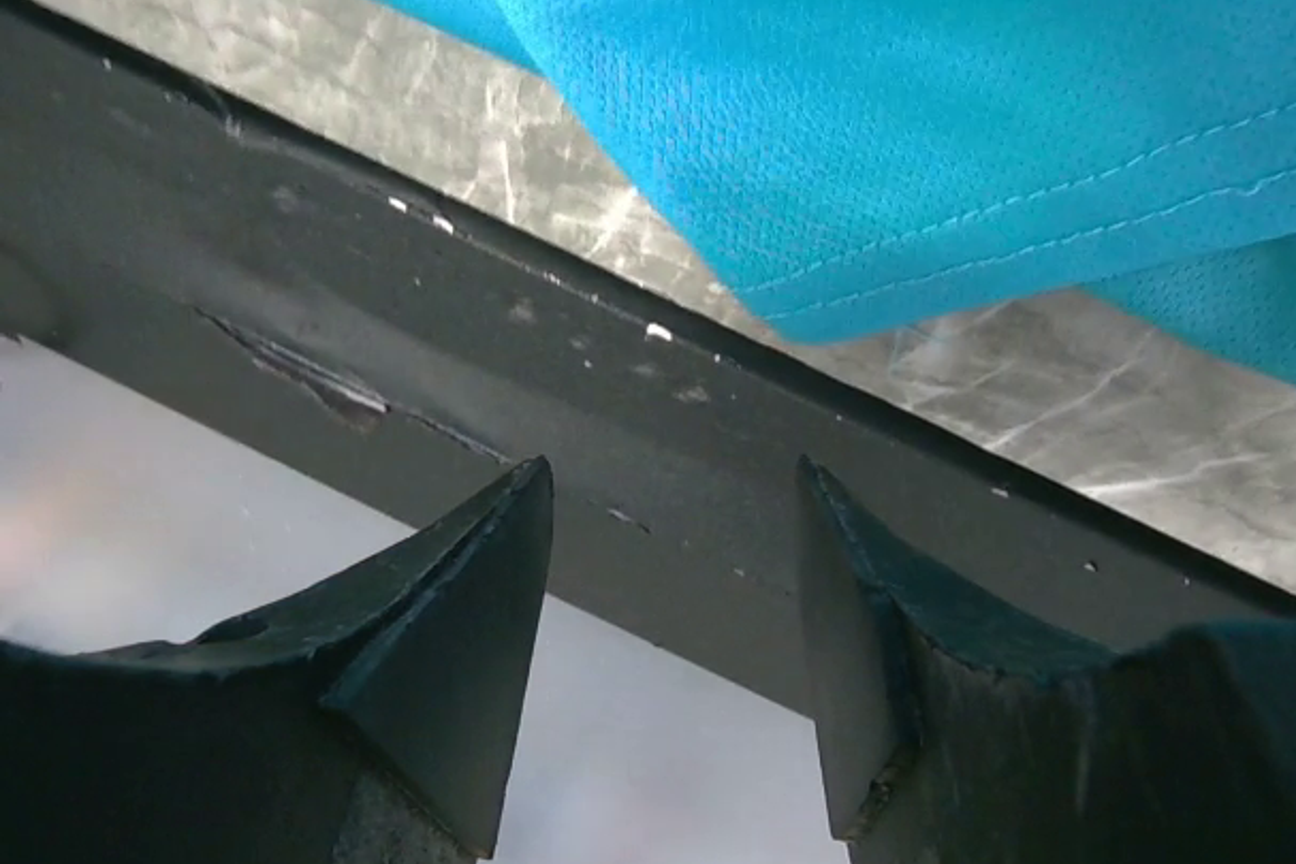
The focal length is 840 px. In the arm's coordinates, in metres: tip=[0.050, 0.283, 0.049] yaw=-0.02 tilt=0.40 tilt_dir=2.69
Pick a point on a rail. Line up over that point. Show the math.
Rail: pixel (428, 342)
Where the gripper would land: (740, 358)
Gap right in the picture ~ -0.079 m
Gap up in the picture ~ -0.015 m
Picture right, in the arm's axes = (cos(yaw), sin(yaw)) = (cos(-0.02), sin(-0.02)) = (1.000, -0.020)
Picture up, in the arm's axes = (-sin(yaw), cos(yaw)) = (0.020, 1.000)
Move = gap right * picture right + gap up * picture up = -0.079 * (1.000, -0.020) + (-0.015) * (0.020, 1.000) = (-0.079, -0.013) m
New position = tip + move = (0.050, 0.283) + (-0.079, -0.013) = (-0.029, 0.270) m
Distance to move = sqrt((-0.079)**2 + (-0.013)**2) = 0.080 m
Lined up before moving (within 0.02 m)? 0.080 >= 0.02, so no
